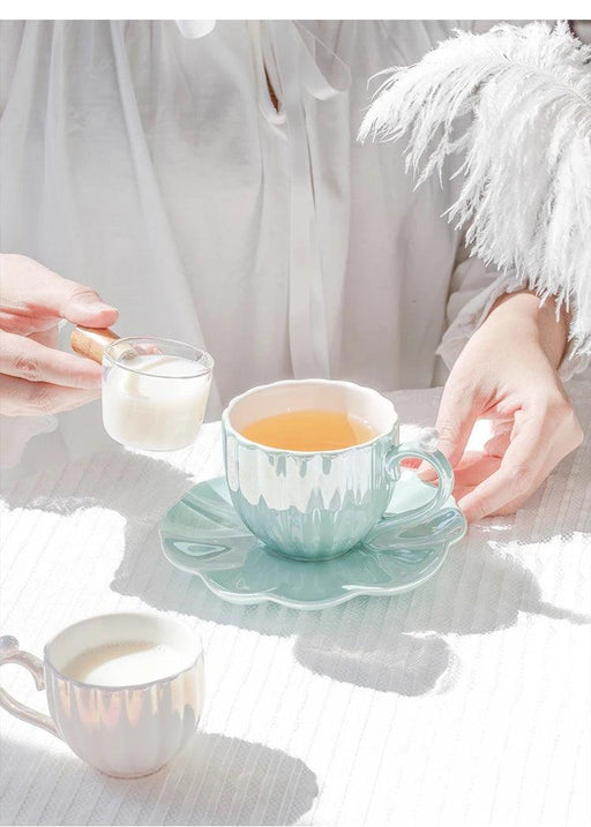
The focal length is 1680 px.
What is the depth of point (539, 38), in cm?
96.3
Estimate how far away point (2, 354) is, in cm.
97.1
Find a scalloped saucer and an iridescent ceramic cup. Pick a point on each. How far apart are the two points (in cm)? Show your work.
Scalloped saucer: pixel (296, 581), depth ≈ 83.8 cm
Iridescent ceramic cup: pixel (321, 479), depth ≈ 81.7 cm
Offset across the image ≈ 5.3 cm
Depth offset = 83.8 − 81.7 = 2.1 cm
Straight-line distance = √(offset across the image² + depth offset²) = √(5.3² + 2.1²) = 5.7 cm
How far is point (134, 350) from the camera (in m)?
0.93
